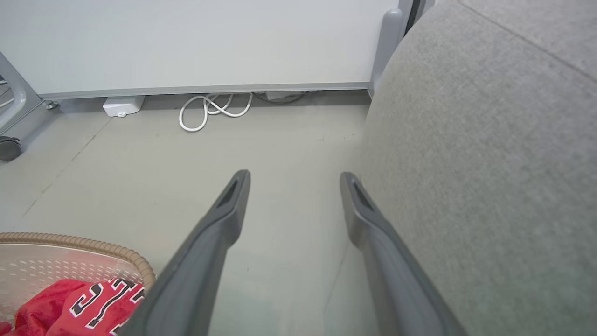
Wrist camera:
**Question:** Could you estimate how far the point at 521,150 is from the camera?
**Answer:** roughly 9.4 centimeters

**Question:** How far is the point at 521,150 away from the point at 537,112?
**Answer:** roughly 1.8 centimeters

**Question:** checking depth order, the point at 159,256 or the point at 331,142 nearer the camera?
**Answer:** the point at 159,256

